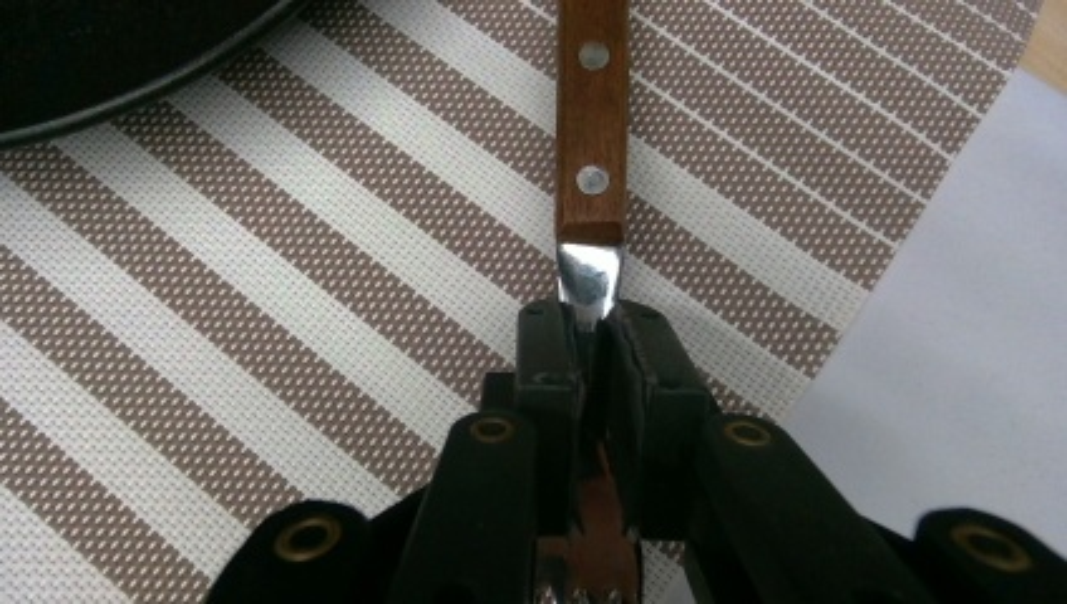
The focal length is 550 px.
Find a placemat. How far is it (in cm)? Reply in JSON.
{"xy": [275, 255], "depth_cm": 11.9}
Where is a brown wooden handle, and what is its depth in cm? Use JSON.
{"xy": [597, 164], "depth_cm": 8.6}
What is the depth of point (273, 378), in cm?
11.4
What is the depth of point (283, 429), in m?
0.112
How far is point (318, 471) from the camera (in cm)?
11.1
